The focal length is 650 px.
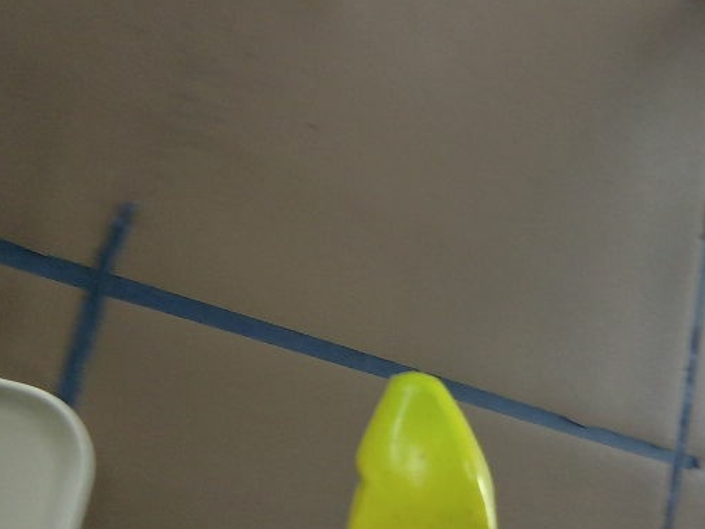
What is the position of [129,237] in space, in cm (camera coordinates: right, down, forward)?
(-9.7, -1.2, 28.4)

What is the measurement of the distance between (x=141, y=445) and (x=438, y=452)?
0.610 feet

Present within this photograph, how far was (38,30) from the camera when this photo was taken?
0.909 feet

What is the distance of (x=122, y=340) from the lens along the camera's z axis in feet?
0.92

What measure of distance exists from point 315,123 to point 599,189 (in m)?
0.17

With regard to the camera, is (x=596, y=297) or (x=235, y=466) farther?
(x=596, y=297)

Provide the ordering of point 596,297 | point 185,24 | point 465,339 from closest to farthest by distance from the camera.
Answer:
point 185,24 → point 465,339 → point 596,297

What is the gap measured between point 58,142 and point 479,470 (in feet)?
0.75

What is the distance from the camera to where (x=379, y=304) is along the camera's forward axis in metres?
0.32

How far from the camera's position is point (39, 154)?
0.27 metres

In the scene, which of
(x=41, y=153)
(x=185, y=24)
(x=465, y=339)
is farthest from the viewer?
(x=465, y=339)

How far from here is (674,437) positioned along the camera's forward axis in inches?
15.07

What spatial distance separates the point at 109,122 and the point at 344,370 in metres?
0.15

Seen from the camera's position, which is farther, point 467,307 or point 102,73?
point 467,307

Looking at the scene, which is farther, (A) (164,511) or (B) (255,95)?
(B) (255,95)

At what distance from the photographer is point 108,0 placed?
0.944 feet

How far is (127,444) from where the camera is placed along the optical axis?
276 millimetres

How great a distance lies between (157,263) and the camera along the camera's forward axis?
28.7cm

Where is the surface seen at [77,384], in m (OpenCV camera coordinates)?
(-0.113, 0.049, 0.272)

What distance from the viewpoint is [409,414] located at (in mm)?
134

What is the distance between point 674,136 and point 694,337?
0.412 ft

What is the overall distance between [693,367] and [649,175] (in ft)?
0.39

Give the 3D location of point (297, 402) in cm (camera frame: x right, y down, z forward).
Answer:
(-2.6, 6.4, 30.4)
